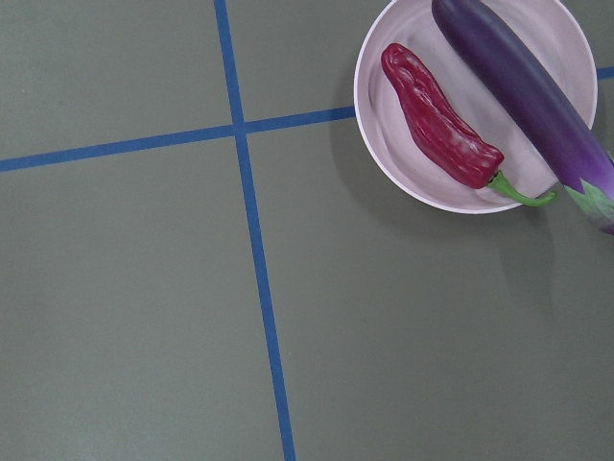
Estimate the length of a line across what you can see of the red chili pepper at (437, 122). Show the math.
Real size ≈ 15.1 cm
Endpoints: (383, 67), (514, 199)
Size in the image = √((514 - 383)² + (199 - 67)²) = 186 px
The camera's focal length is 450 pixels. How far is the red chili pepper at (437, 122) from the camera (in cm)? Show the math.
Distance from the camera = focal length × real size / size in the image = 450 × 15.1 / 186 = 36.5 cm
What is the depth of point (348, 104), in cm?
39.1
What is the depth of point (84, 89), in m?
0.393
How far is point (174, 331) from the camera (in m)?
0.399
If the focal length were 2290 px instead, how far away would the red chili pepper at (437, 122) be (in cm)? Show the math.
Distance from the camera = focal length × real size / size in the image = 2290 × 15.1 / 186 = 185.9 cm
